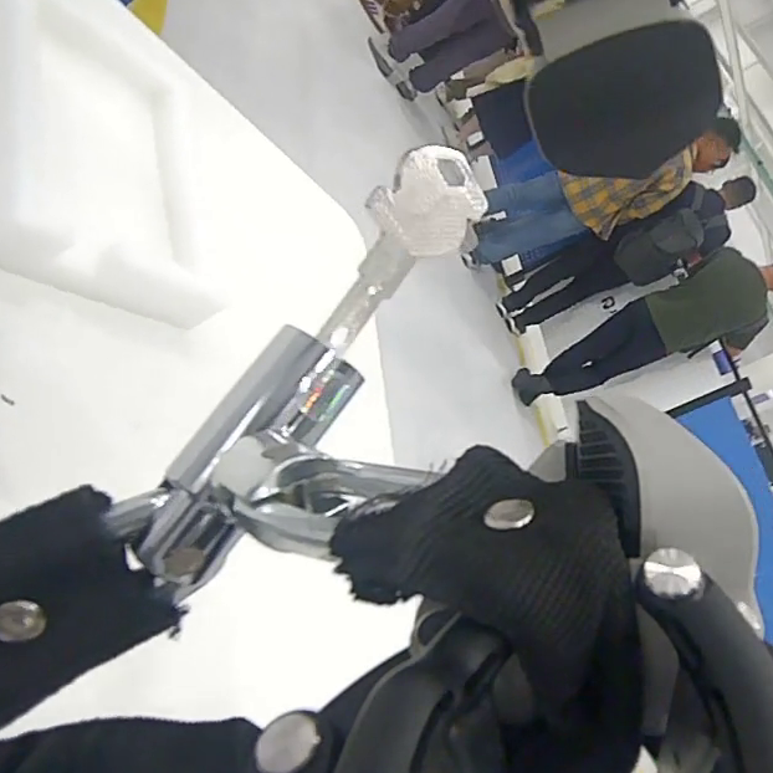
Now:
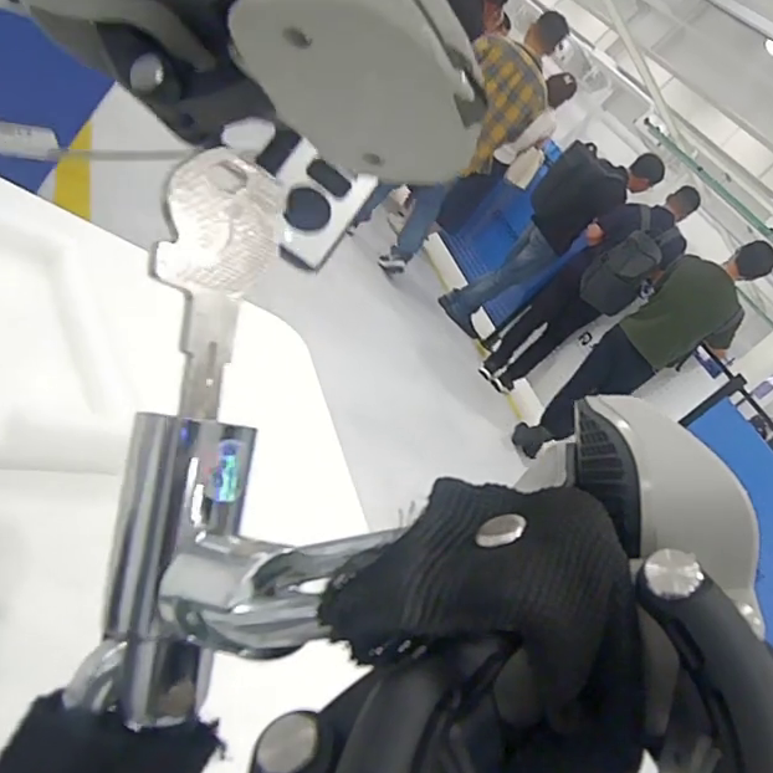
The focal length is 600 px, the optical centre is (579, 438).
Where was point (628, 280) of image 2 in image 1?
[665, 254]
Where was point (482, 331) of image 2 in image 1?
[508, 268]
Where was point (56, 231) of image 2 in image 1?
[168, 72]
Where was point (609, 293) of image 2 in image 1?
[643, 263]
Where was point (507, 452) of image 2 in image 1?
[505, 394]
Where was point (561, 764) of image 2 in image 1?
on the gripper
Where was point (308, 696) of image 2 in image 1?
[316, 581]
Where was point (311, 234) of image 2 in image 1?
moved
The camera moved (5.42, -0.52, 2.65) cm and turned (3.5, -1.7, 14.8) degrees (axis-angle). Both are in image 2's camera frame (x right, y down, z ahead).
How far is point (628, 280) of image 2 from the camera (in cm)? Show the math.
Match in image 1: (665, 254)
Lens distortion: small
Without the rotation = (665, 254) rotated by (-3.5, 1.7, -14.8) degrees = (637, 275)
Disparity in x = 637 - 628 = 9 px, too small to triangulate
Estimated depth ~ 334.0 cm
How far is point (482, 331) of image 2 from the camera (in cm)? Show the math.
Match in image 1: (508, 268)
Lens distortion: small
Without the rotation = (508, 268) rotated by (-3.5, 1.7, -14.8) degrees = (491, 328)
Disparity in x = 491 - 482 = 9 px, too small to triangulate
Estimated depth ~ 398.4 cm
